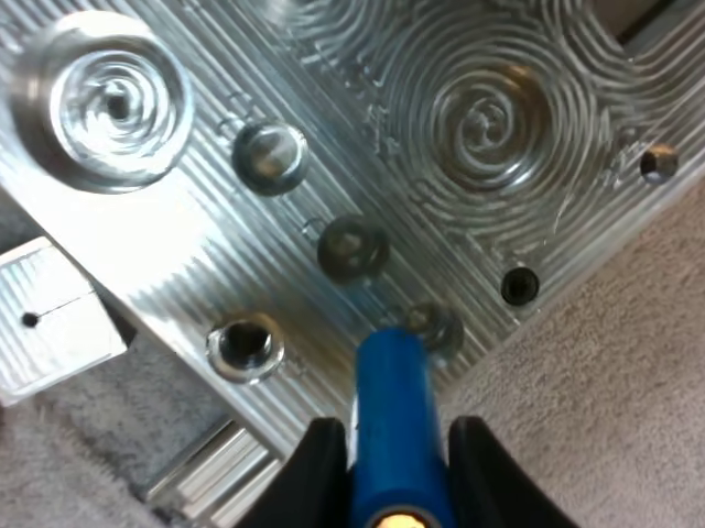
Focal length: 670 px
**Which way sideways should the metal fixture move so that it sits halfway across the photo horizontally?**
Right.

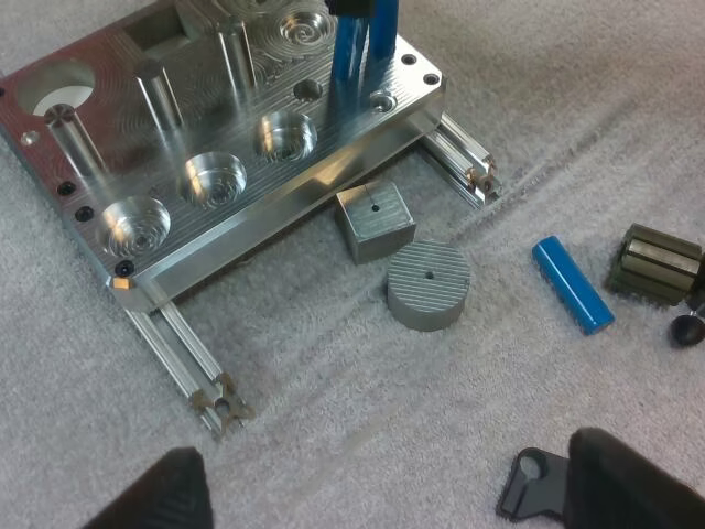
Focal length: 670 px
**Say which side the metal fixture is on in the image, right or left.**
Left.

